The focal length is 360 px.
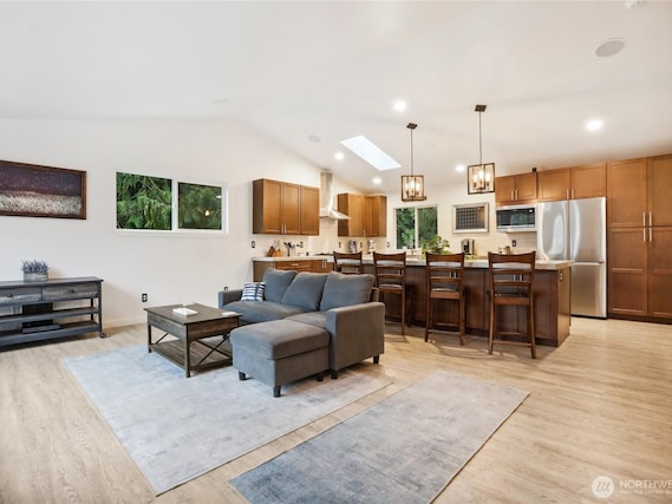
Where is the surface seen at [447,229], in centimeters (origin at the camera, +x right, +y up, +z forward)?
(232, 47, 774)

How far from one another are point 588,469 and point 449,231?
609 cm

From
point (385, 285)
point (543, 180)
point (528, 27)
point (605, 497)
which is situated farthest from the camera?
point (543, 180)

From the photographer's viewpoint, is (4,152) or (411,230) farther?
(411,230)

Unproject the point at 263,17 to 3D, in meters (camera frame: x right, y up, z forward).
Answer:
(-0.58, 1.88, 2.89)

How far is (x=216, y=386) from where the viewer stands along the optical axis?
2928 millimetres

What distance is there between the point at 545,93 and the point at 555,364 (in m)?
3.24

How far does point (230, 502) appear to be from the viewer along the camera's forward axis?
1615mm

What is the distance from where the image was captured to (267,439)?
2.13m

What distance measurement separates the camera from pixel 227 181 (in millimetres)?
6357

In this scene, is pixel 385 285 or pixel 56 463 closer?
pixel 56 463

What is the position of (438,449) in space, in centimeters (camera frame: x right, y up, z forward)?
(57, -111, 207)

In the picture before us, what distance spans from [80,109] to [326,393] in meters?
4.29

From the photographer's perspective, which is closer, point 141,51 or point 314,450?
point 314,450

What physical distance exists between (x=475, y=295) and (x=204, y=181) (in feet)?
15.0

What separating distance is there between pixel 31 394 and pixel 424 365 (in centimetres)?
330

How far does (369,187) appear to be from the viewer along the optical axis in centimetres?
863

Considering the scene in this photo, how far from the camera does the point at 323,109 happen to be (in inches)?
227

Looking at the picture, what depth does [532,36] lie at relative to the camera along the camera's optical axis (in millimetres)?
3738

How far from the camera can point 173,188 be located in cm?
575

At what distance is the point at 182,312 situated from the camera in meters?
3.49

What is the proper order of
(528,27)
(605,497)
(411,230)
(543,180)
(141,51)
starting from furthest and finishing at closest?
(411,230) → (543,180) → (528,27) → (141,51) → (605,497)

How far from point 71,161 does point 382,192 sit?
620 cm
